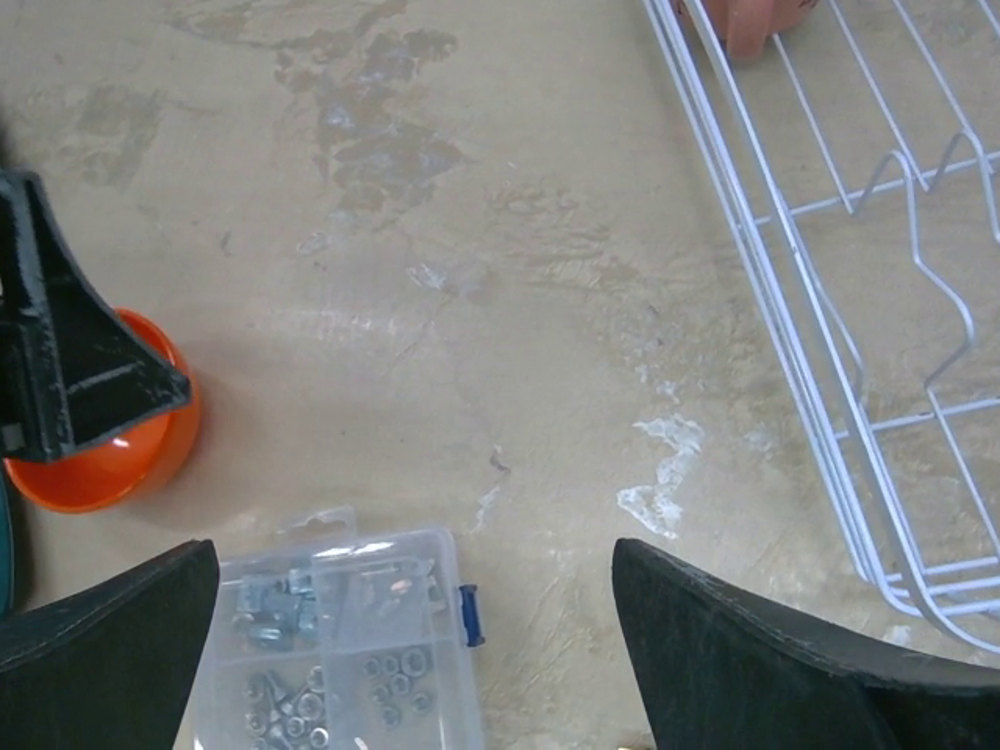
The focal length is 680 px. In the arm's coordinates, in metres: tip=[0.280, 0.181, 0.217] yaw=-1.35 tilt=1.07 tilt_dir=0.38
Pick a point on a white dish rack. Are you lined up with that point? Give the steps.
White dish rack: pixel (897, 102)
Going straight down, the gripper lands at: (524, 580)
Offset right in the picture ≈ 0.208 m
Offset up in the picture ≈ 0.234 m
Picture right, in the arm's axes = (cos(yaw), sin(yaw)) = (cos(-1.35), sin(-1.35)) = (0.219, -0.976)
Picture up, in the arm's axes = (-sin(yaw), cos(yaw)) = (0.976, 0.219)
Move = offset right · picture right + offset up · picture up = 0.208 · (0.219, -0.976) + 0.234 · (0.976, 0.219) = (0.274, -0.152) m
Target = tip + move = (0.280, 0.181) + (0.274, -0.152) = (0.554, 0.029) m
Distance to move = √(0.274² + (-0.152)²) = 0.313 m
Lined up (within 0.02 m)? 0.313 ≥ 0.02, so no
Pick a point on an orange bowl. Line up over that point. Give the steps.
Orange bowl: pixel (119, 469)
Going straight down, the gripper lands at: (524, 580)
Offset right in the picture ≈ -0.213 m
Offset up in the picture ≈ 0.061 m
Picture right, in the arm's axes = (cos(yaw), sin(yaw)) = (cos(-1.35), sin(-1.35)) = (0.219, -0.976)
Picture up, in the arm's axes = (-sin(yaw), cos(yaw)) = (0.976, 0.219)
Move = offset right · picture right + offset up · picture up = -0.213 · (0.219, -0.976) + 0.061 · (0.976, 0.219) = (0.013, 0.221) m
Target = tip + move = (0.280, 0.181) + (0.013, 0.221) = (0.293, 0.402) m
Distance to move = √(0.013² + 0.221²) = 0.221 m
Lined up before moving (within 0.02 m)? 0.221 ≥ 0.02, so no
